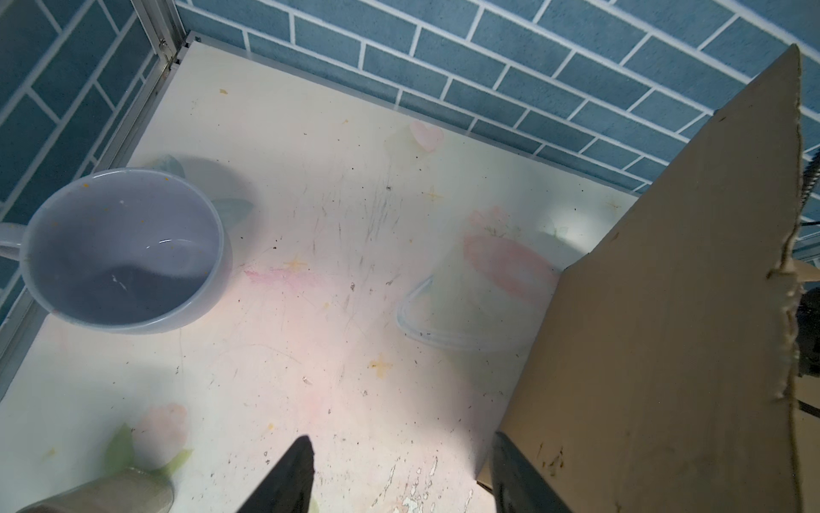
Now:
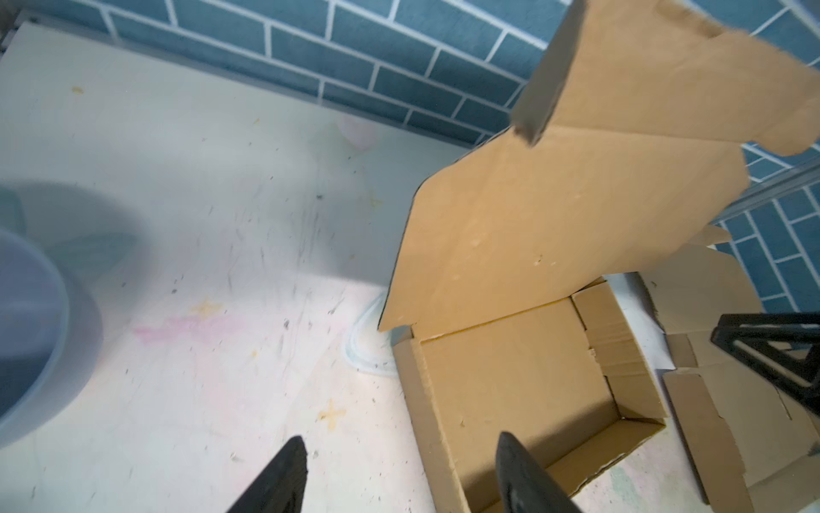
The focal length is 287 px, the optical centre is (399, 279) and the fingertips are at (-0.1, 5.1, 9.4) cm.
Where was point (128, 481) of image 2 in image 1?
[233, 378]
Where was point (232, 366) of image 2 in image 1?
[310, 312]
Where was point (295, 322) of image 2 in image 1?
[359, 287]
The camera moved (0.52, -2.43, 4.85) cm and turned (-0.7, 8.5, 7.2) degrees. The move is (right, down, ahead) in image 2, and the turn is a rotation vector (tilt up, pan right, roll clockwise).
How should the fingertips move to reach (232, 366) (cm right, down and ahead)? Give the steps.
In image 1: (310, 312)
Lens distortion: small, but non-square pixels can throw off triangulation
Depth ≈ 23.9 cm
Right of the camera ≈ -13.8 cm
Down from the camera ≈ 6.7 cm
Offset = (right, down, depth) - fingertips = (-13.8, 6.7, 23.9) - (-0.1, 5.1, 9.4) = (-13.7, 1.6, 14.5) cm
Between the fingers? no
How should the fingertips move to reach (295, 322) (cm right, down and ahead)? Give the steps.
In image 1: (359, 287)
Lens distortion: small, but non-square pixels can throw off triangulation
Depth ≈ 26.7 cm
Right of the camera ≈ -9.6 cm
Down from the camera ≈ 3.7 cm
Offset = (right, down, depth) - fingertips = (-9.6, 3.7, 26.7) - (-0.1, 5.1, 9.4) = (-9.5, -1.4, 17.3) cm
Between the fingers? no
